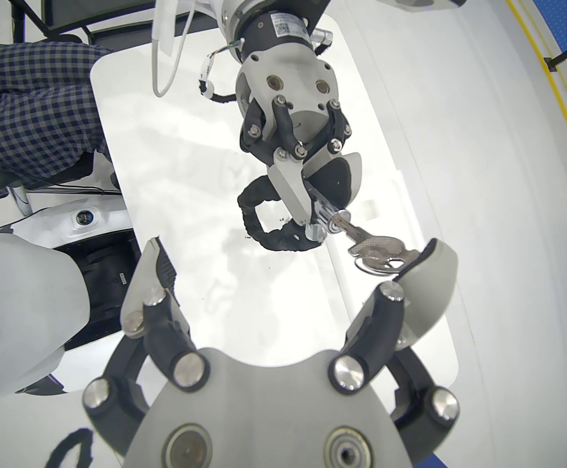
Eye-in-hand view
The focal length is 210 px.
Query: If I'm looking through this camera, how far away is the point at (228, 329)?
a) 1187 mm
b) 714 mm
c) 258 mm
d) 430 mm
Result: d
Query: If I'm looking through this camera, how far away is the point at (499, 294)?
a) 585 mm
b) 1227 mm
Result: b
Query: If I'm looking through this camera, how far away is the point at (433, 163)?
a) 257 mm
b) 559 mm
c) 1219 mm
d) 2657 mm
Result: c
Query: If I'm looking through this camera, how far away is the point at (371, 196)?
a) 465 mm
b) 142 mm
c) 211 mm
d) 313 mm
Result: a
Query: If I'm looking through this camera, how far away is the point at (256, 334)?
a) 671 mm
b) 185 mm
c) 437 mm
d) 285 mm
Result: c
Query: If I'm looking through this camera, how far away is the point at (457, 141)?
a) 2086 mm
b) 1263 mm
Result: b
